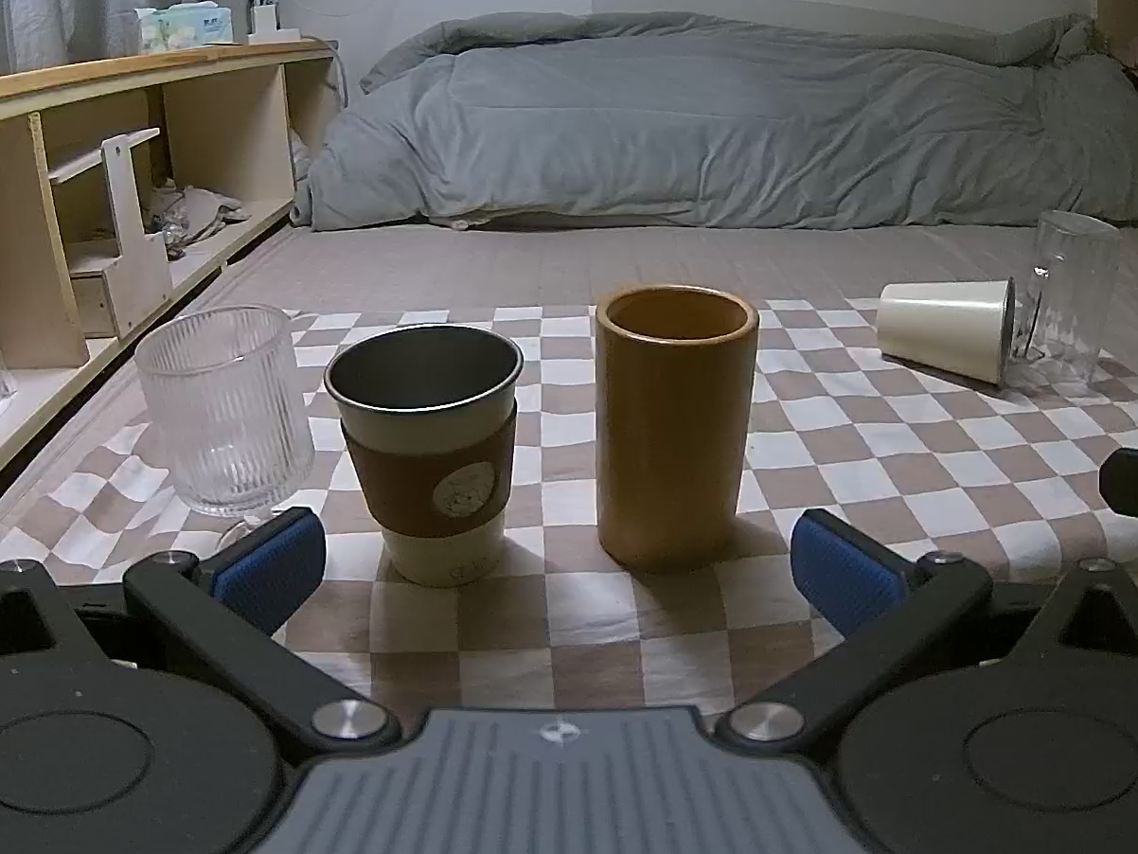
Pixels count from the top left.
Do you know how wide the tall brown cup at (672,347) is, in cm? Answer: 6.6
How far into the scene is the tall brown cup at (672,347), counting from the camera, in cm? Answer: 27.6
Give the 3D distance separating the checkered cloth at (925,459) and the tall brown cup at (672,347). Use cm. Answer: 22.8
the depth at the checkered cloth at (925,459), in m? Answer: 0.396
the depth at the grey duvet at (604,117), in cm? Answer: 115.4
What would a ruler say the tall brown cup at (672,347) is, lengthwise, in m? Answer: 0.134
